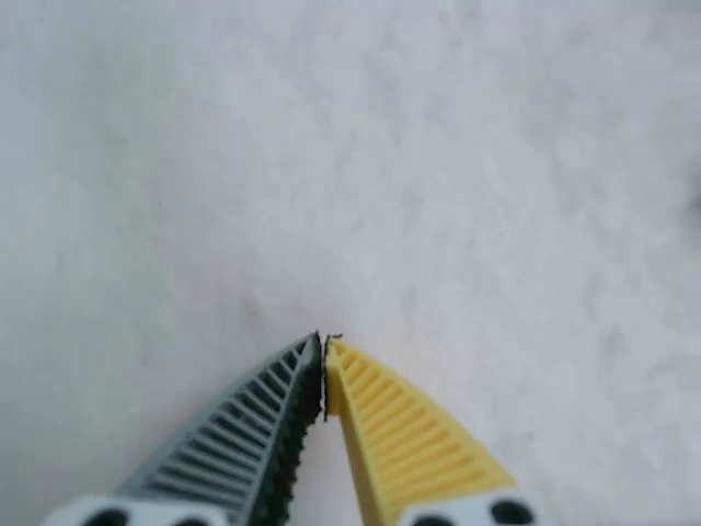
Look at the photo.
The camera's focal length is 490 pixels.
<question>Depth estimate for the spot at pixel [308, 140], please. [millimeters]</question>
<answer>163</answer>
<question>What is the direct line distance between the spot at pixel [365, 111] and the spot at pixel [90, 18], in millimeters?</question>
<answer>111</answer>
<question>Can you estimate how far the spot at pixel [211, 98] is from the spot at pixel [308, 140], in millimeters?</question>
<answer>38</answer>
